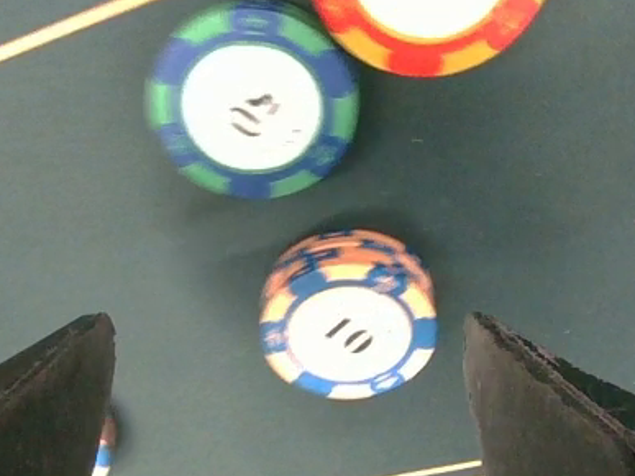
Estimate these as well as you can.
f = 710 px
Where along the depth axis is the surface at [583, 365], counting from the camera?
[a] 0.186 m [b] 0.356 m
[a] 0.186 m
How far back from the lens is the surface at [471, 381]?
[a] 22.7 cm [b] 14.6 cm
[b] 14.6 cm
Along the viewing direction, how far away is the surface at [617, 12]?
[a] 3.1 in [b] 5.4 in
[b] 5.4 in
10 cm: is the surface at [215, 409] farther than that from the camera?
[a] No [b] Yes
[b] Yes
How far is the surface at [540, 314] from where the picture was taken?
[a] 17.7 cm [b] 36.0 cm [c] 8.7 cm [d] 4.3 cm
[a] 17.7 cm
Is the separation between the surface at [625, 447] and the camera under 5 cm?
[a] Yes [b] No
[b] No
